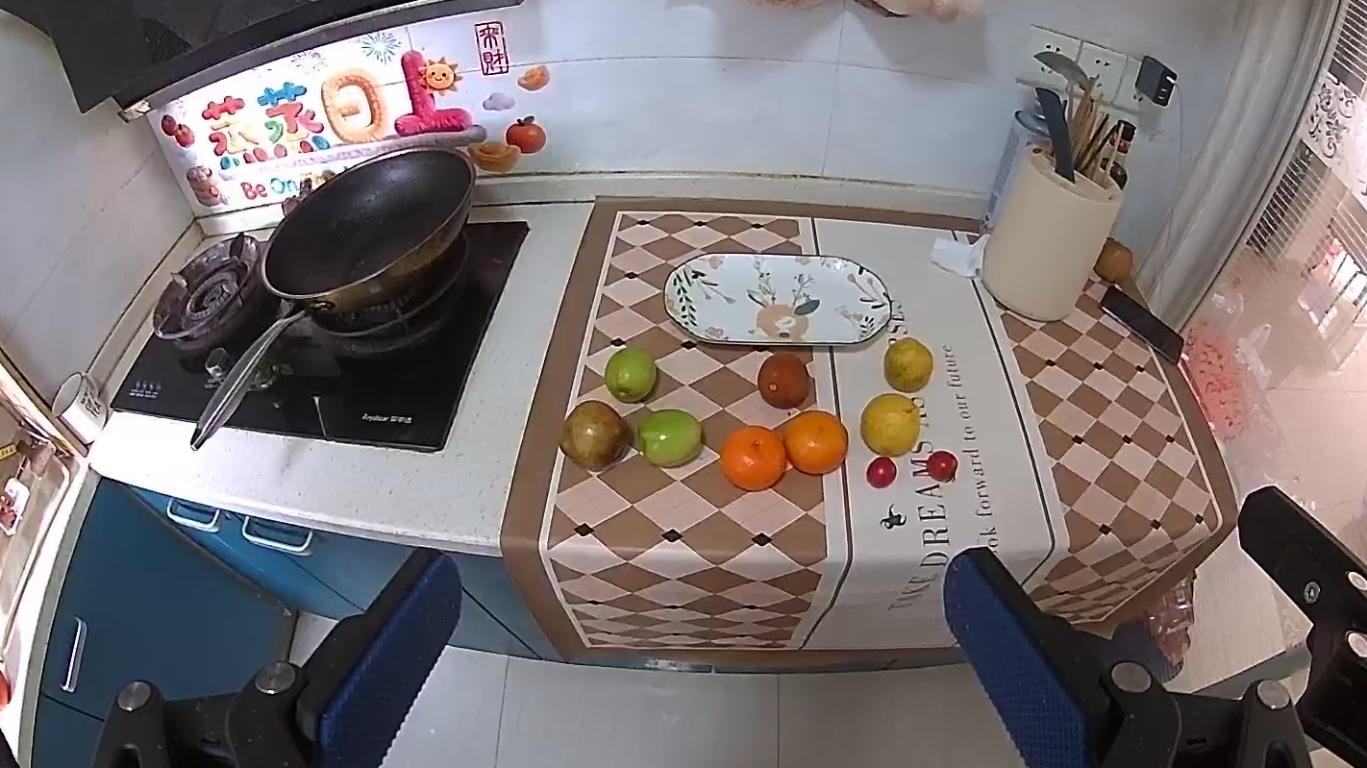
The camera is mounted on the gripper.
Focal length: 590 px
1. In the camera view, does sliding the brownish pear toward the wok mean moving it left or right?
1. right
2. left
2. left
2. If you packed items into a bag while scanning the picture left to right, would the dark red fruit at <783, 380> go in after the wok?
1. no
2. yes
2. yes
